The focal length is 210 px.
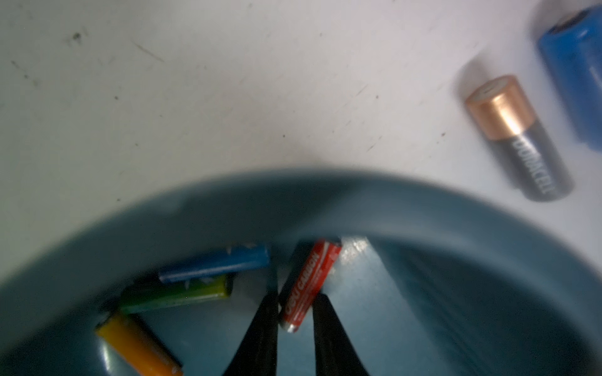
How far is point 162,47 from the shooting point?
7.3cm

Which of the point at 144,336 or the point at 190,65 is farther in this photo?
the point at 144,336

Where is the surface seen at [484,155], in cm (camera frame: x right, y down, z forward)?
(7.5, -1.1, 8.5)

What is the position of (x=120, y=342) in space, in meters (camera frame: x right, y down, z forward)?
(-0.075, 0.062, 0.089)

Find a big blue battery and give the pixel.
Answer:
[573,74]

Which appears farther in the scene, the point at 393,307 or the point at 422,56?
the point at 393,307

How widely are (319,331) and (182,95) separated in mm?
95

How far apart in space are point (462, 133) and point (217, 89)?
0.095 metres

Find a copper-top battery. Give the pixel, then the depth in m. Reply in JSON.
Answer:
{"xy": [517, 136], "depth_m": 0.074}

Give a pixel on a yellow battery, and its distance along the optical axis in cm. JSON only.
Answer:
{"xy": [136, 345], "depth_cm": 9.2}

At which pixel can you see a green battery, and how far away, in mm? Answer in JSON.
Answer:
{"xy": [176, 295], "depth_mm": 85}

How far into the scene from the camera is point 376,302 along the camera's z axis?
10.1cm

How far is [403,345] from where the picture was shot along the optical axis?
0.108m

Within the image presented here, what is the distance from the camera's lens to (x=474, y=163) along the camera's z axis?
8.5 cm

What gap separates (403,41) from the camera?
0.240 ft

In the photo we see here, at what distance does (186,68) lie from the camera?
7.4cm

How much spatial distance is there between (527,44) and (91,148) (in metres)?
0.164

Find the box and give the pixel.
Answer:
(423, 221)

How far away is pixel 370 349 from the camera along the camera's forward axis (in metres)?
0.108

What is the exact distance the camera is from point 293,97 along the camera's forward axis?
78 millimetres

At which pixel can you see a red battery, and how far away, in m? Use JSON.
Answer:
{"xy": [307, 283], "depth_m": 0.088}

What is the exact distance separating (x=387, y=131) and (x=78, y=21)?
112 mm
